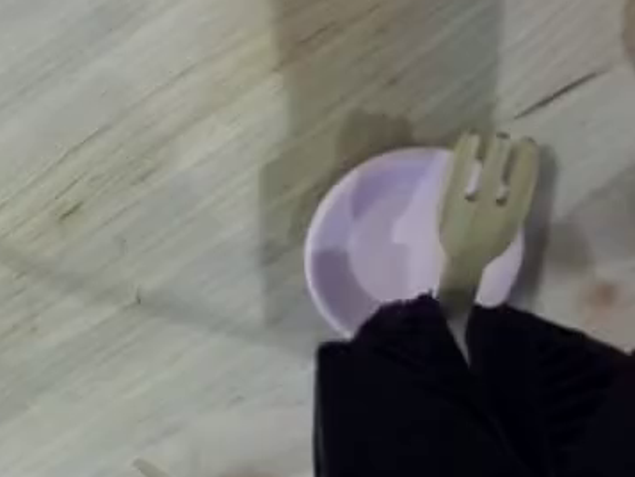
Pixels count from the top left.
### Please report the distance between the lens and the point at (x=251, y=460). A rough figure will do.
Approx. 274mm.

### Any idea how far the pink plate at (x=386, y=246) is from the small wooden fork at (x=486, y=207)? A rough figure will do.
Approx. 52mm.

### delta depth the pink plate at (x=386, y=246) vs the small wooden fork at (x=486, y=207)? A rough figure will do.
Approx. 44mm.

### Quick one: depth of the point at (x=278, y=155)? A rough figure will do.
Approx. 226mm.

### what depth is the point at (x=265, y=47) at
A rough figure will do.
Approx. 213mm.

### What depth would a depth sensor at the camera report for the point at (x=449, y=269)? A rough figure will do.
Approx. 201mm.

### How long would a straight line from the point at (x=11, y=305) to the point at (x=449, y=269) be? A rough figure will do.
Approx. 159mm.

